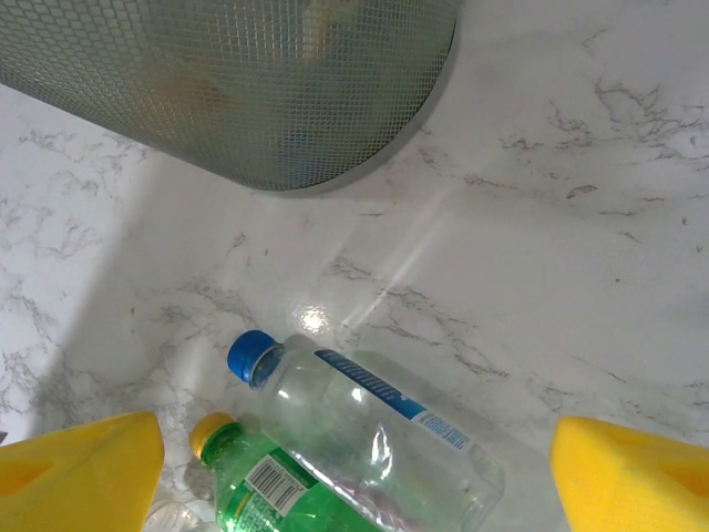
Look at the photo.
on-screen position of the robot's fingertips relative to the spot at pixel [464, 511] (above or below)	above
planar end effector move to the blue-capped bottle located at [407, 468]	right 2 centimeters / down 10 centimeters
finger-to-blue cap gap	17 centimeters
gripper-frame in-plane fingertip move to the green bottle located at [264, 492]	left 5 centimeters / down 12 centimeters
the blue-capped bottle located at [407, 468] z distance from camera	21 centimeters
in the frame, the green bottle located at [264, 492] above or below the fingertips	below
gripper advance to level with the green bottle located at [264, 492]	8 centimeters
